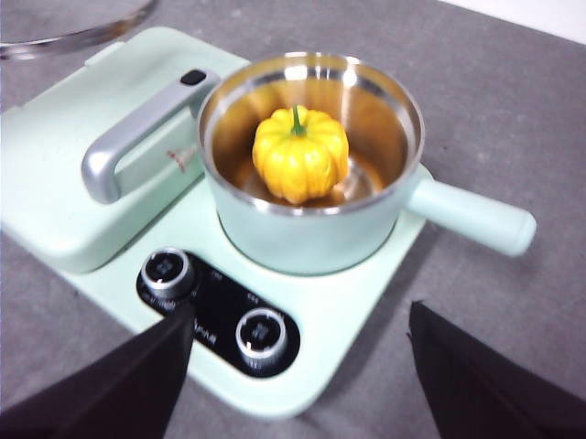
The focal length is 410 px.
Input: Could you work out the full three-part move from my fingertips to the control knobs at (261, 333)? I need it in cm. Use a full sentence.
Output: The gripper-frame move from the fingertips to the control knobs at (261, 333) is 2.6 cm to the left, 9.5 cm down and 11.9 cm forward.
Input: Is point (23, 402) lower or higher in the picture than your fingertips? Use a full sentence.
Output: Point (23, 402) is lower in the picture.
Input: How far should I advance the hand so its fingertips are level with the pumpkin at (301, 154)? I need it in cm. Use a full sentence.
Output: The pumpkin at (301, 154) lies ahead of the gripper tips, along the gripper axis, by 20.9 cm.
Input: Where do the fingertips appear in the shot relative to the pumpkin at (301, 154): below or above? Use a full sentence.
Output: The fingertips appear below the pumpkin at (301, 154) in the shot.
